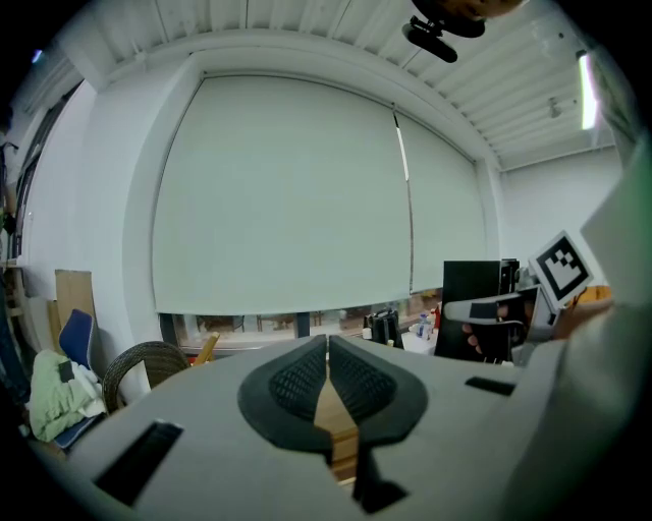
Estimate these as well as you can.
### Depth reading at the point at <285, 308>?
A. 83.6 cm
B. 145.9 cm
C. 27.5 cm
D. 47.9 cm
A

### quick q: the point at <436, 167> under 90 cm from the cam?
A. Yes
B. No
B

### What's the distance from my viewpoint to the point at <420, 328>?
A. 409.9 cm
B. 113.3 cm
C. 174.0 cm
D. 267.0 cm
B

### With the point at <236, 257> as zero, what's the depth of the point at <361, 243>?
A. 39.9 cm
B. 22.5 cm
B

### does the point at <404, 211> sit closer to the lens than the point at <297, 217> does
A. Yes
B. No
B

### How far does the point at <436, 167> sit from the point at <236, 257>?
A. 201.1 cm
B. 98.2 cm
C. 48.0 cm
A

